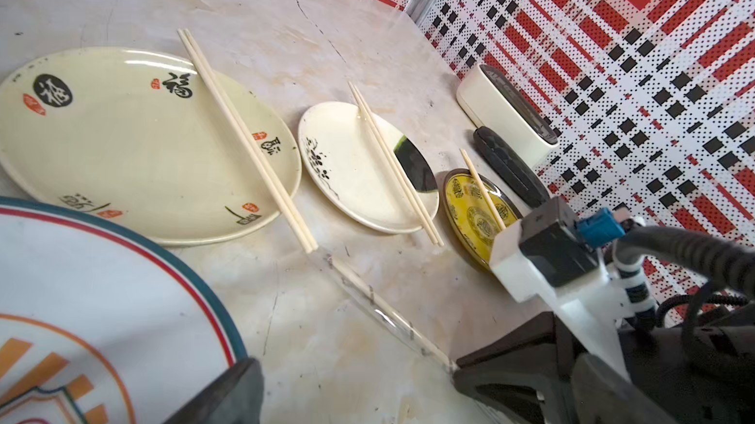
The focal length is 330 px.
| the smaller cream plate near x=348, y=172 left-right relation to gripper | Left |
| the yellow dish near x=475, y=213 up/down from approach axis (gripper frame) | Down 11.5 cm |
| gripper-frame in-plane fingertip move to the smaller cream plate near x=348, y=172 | Left 6.2 cm, down 3.6 cm |
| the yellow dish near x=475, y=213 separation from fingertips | 30.9 cm |
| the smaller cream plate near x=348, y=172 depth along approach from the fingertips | 21.4 cm |
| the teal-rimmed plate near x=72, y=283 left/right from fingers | Left 14.6 cm |
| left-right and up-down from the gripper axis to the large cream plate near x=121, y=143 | Left 17.3 cm, up 2.3 cm |
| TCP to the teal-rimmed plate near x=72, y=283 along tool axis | 4.5 cm |
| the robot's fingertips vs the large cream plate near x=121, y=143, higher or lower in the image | Lower |
